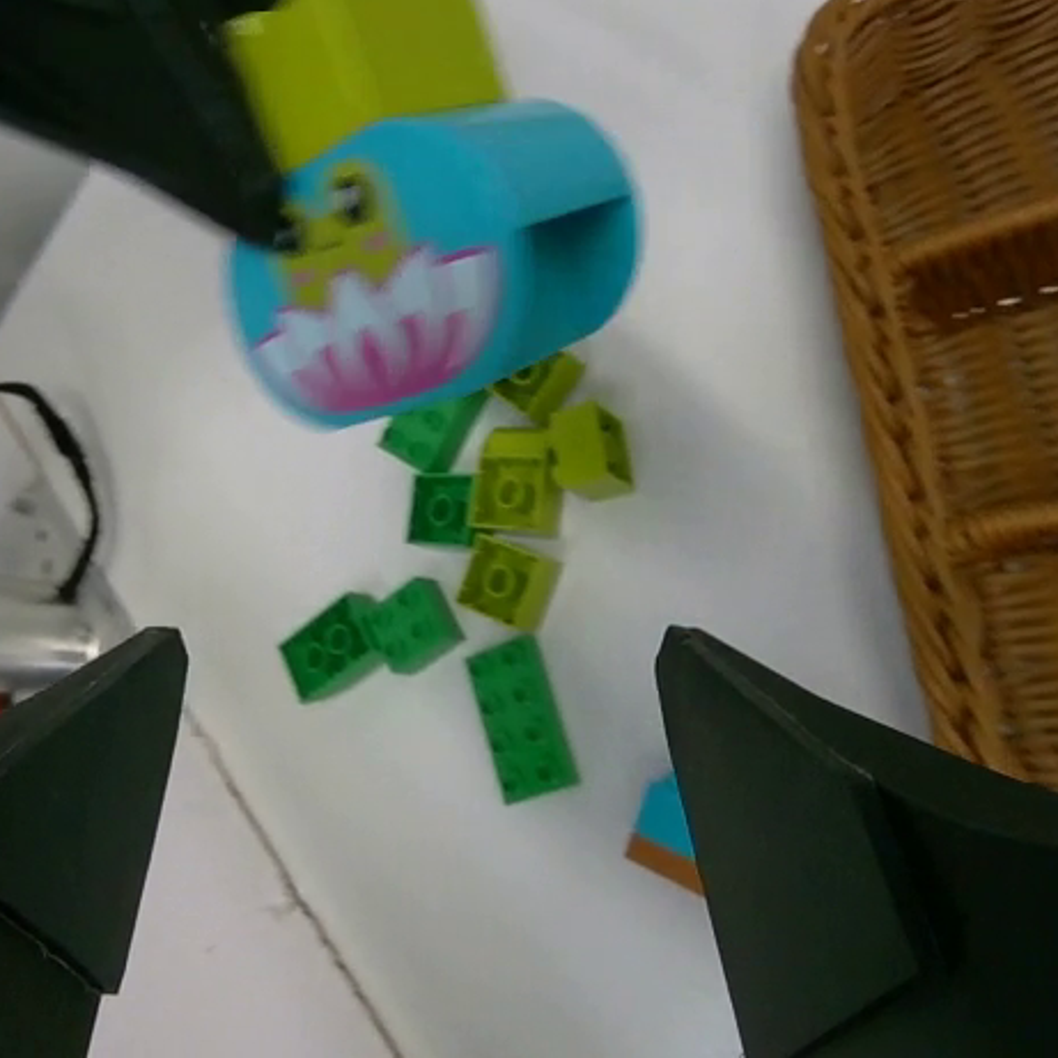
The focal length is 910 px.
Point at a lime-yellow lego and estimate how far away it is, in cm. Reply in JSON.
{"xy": [363, 51], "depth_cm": 12.3}
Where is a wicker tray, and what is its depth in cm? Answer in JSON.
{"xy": [1017, 301], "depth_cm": 29.7}
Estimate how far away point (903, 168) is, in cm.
32.6
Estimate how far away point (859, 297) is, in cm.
27.8
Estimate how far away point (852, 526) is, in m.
0.321
